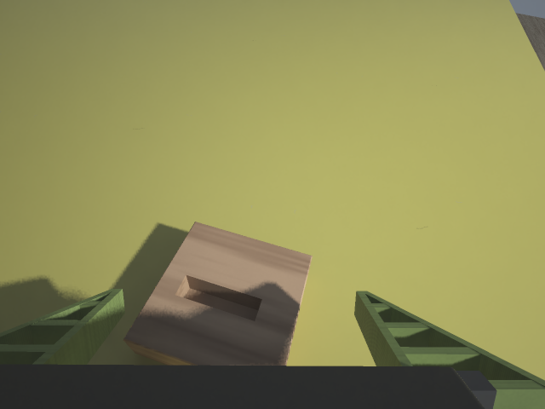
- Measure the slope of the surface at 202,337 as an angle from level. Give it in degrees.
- 0 degrees
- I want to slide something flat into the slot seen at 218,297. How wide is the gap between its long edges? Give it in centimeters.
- 1.0 centimetres
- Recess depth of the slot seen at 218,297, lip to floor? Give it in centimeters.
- 1.3 centimetres
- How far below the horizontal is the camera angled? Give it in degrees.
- 48 degrees
